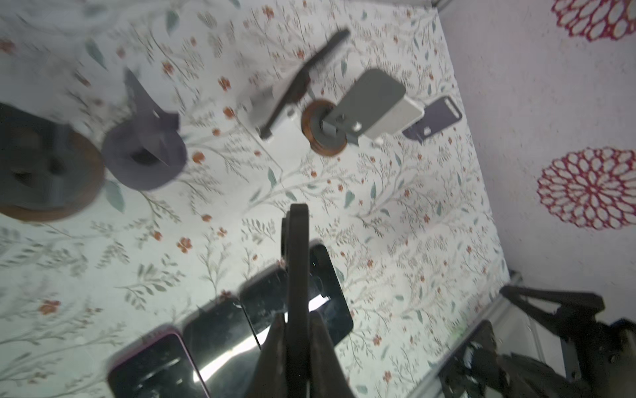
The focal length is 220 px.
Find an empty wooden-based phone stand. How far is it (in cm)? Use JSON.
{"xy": [45, 172], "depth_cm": 17.9}
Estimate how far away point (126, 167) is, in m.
0.257
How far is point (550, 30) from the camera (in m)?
0.474
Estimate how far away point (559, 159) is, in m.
0.514
